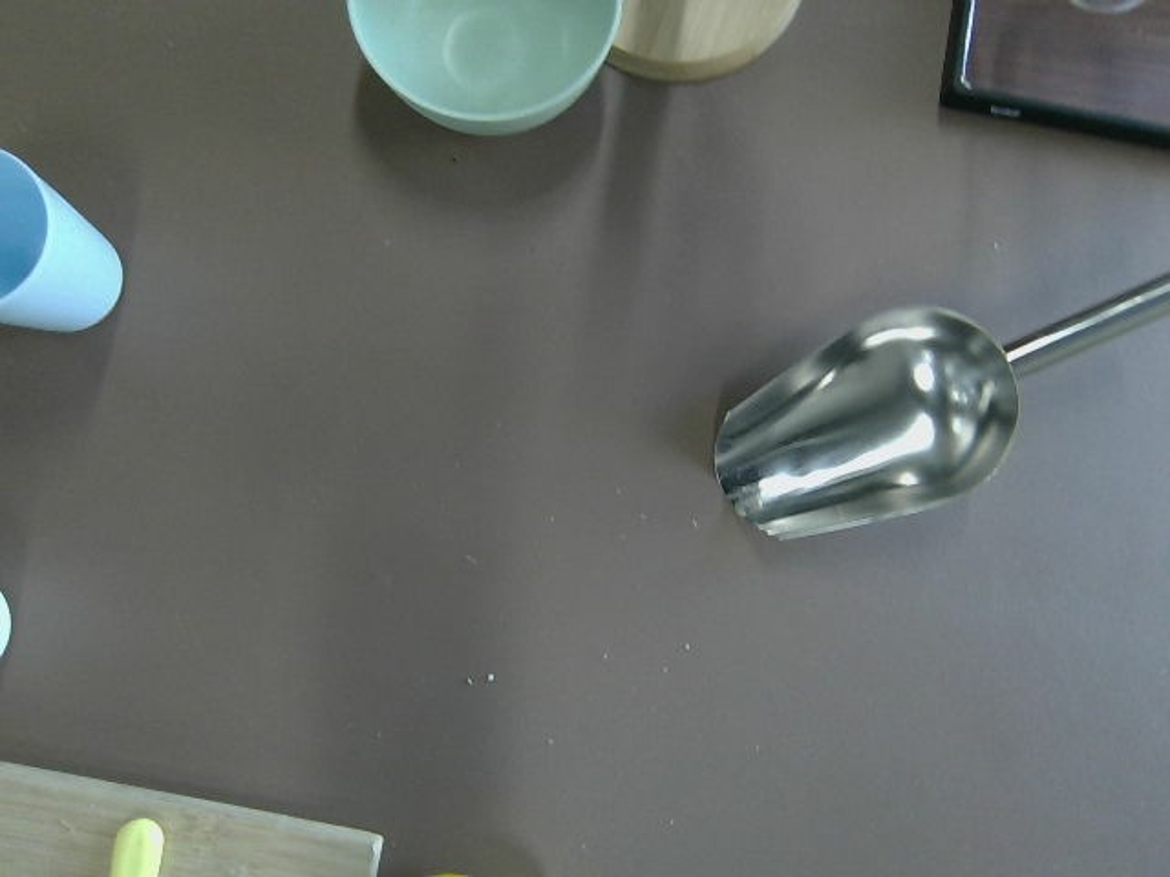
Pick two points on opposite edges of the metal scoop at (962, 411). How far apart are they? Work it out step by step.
Actual size ≈ 9.1 cm
Edge pixels: (906, 310), (994, 468)
Apparent size = √((994 - 906)² + (468 - 310)²) = 181 px
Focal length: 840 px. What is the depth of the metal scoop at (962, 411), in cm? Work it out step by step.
Depth = focal length × actual size / apparent size = 840 × 9.1 / 181 = 42.2 cm
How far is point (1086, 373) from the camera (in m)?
0.46
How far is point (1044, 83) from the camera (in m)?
0.47
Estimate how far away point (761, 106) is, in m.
0.47
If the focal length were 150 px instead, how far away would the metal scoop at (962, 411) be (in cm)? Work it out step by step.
Depth = focal length × actual size / apparent size = 150 × 9.1 / 181 = 7.5 cm
